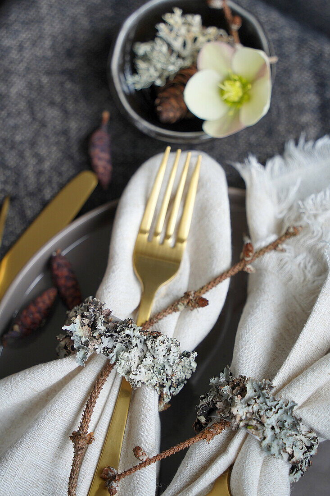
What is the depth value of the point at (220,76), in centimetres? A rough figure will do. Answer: 27
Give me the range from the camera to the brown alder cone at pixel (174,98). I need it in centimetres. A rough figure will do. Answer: 28
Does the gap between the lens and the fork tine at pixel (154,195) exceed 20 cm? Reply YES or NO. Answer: YES.
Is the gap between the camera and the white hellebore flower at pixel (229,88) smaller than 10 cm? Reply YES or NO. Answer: NO.
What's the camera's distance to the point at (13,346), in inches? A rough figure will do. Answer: 10
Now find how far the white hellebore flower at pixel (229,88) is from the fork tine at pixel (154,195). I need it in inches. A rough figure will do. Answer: 3
